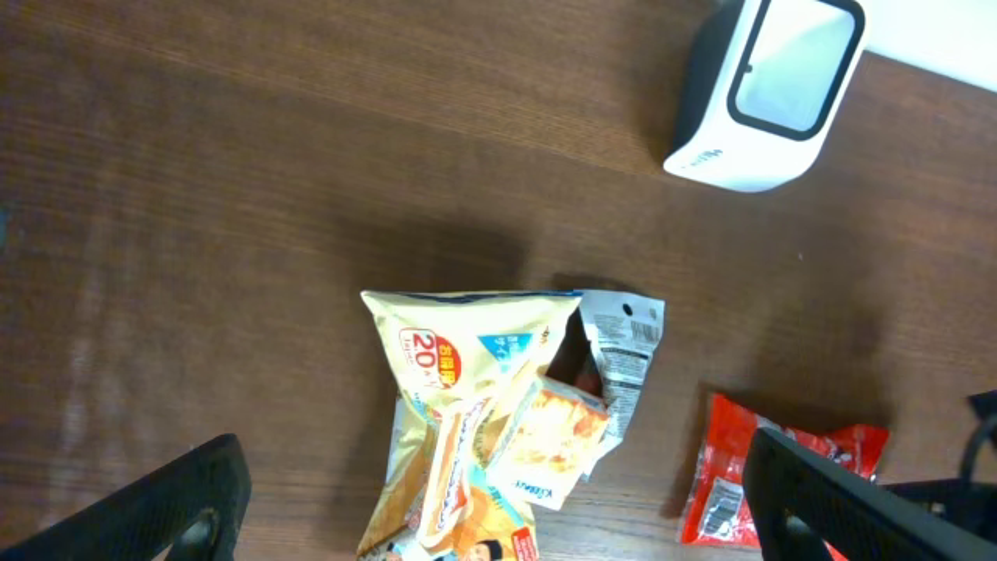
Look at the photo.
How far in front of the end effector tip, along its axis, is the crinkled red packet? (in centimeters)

19.4

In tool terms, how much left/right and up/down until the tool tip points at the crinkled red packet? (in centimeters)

right 16.8; down 26.5

